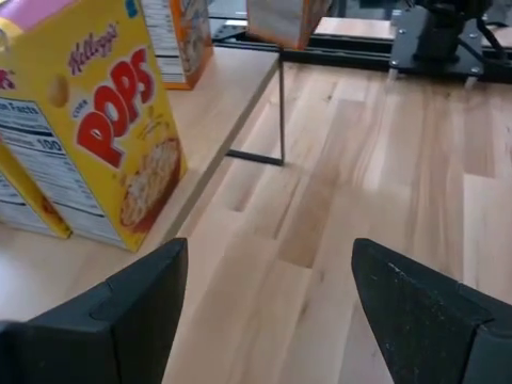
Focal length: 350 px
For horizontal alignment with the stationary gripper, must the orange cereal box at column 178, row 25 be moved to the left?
no

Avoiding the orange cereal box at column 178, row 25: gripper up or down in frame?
down

